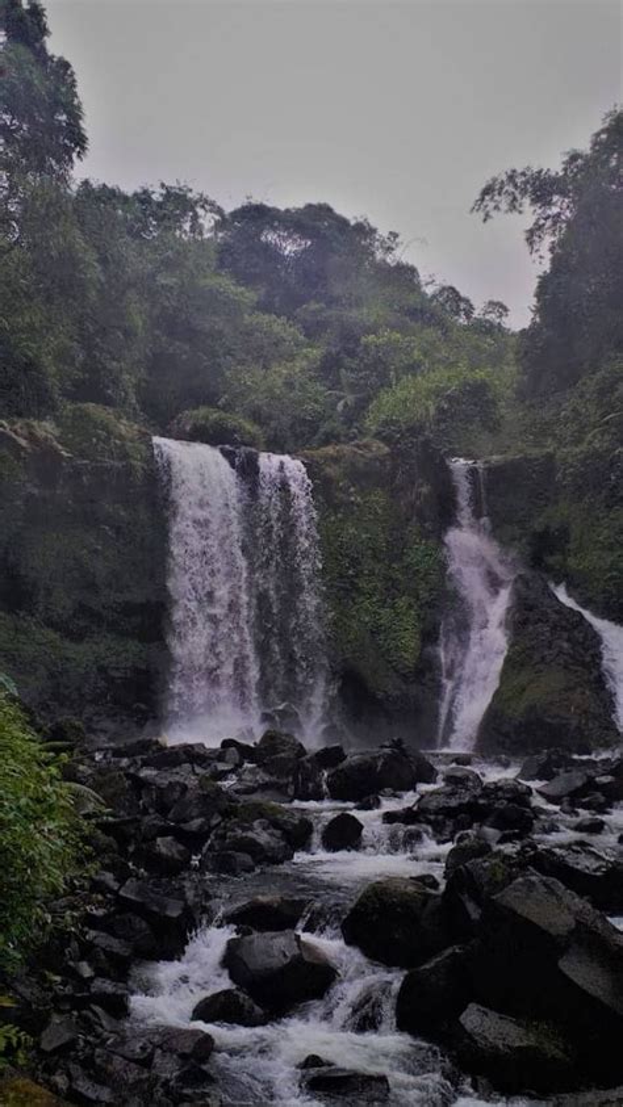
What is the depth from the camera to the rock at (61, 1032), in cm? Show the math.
Opposite edges: (40, 1035), (79, 1035)
Actual size parallel to the image plane ≈ 29.7 cm
Size in the image = 79 − 40 = 39 px
Focal length ≈ 770 px
Depth = focal length × actual size / size in the image = 770 × 29.7 / 39 = 586.4 cm
